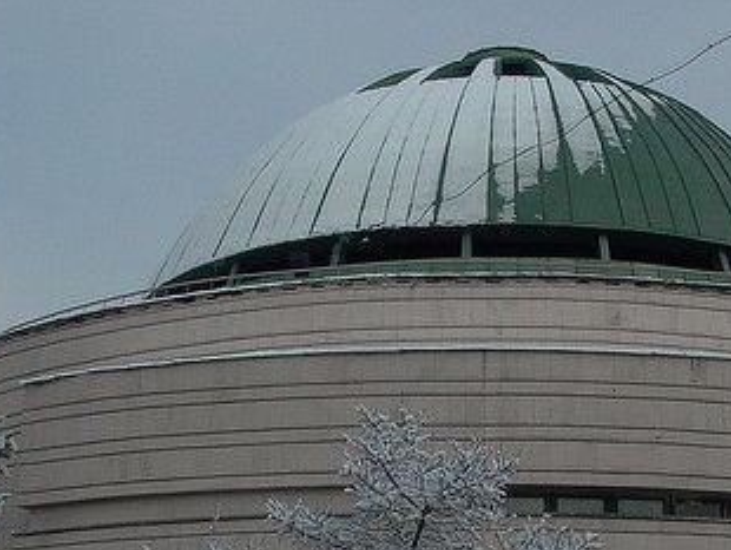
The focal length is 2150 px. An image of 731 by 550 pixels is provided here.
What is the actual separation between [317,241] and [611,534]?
11311 millimetres

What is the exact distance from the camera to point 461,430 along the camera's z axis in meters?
35.0

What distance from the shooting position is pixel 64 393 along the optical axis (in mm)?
37472

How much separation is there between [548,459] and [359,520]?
10977 millimetres

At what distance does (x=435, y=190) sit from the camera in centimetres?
4297

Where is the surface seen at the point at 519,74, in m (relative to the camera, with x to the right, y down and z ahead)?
(3.46, -4.49, 48.38)

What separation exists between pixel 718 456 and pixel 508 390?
11.9ft

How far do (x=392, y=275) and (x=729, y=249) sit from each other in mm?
8803

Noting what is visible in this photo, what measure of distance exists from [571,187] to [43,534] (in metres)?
12.9

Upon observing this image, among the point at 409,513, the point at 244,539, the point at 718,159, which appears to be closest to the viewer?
the point at 409,513

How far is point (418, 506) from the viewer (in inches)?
928

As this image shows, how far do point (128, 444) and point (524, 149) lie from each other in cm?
1178

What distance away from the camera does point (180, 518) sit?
35671mm

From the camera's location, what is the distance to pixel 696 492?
115 feet

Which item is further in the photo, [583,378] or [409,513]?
[583,378]

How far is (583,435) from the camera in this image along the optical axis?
34870mm

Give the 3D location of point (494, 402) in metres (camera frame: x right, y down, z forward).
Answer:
(2.10, 2.08, 35.09)

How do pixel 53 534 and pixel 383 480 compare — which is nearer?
pixel 383 480

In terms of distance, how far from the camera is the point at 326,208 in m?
43.7

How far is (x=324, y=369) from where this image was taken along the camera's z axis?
117ft

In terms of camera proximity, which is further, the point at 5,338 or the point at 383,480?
the point at 5,338

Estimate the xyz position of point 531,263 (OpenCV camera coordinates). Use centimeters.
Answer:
(309, -22, 4001)

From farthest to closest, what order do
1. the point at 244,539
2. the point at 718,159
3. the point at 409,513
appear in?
the point at 718,159
the point at 244,539
the point at 409,513
